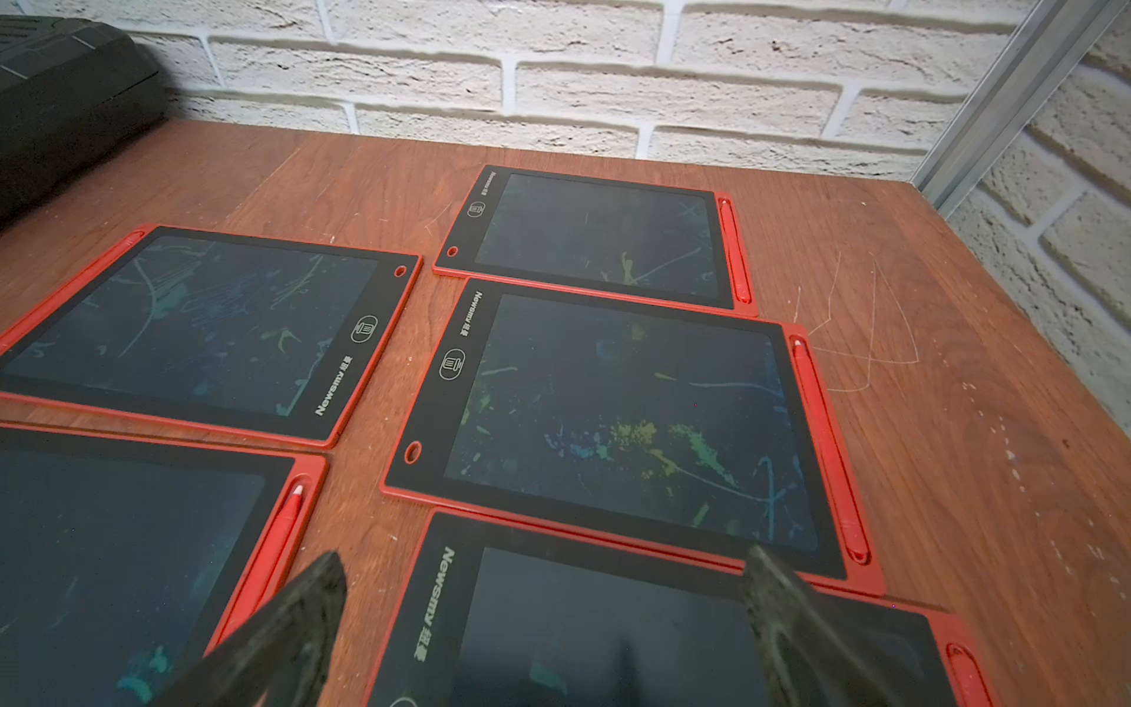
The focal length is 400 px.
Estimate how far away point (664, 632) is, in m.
0.149
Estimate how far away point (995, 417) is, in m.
0.221
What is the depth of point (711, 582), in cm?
16.0
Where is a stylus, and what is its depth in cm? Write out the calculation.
Pixel: (810, 389)
Endpoints: (795, 339), (861, 564)
Size in the image = sqrt((861 - 795)**2 + (564 - 339)**2) = 234 px
Real size ~ 11.9 cm
Depth = focal length * real size / size in the image = 400 * 11.9 / 234 = 20.3 cm
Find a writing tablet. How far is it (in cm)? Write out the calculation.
Pixel: (626, 239)
Endpoints: (455, 219), (744, 255)
Size in the image = sqrt((744 - 455)**2 + (255 - 219)**2) = 291 px
Real size ~ 21.8 cm
Depth = focal length * real size / size in the image = 400 * 21.8 / 291 = 30.0 cm
